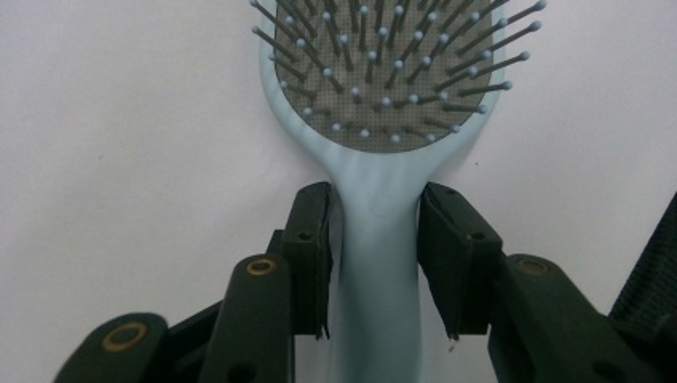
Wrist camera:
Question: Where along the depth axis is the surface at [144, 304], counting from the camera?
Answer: It's about 11.3 cm away.

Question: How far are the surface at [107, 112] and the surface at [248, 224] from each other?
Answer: My estimate is 6.2 cm.

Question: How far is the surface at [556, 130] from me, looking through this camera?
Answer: Roughly 11.5 cm.

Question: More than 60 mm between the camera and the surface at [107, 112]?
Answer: Yes

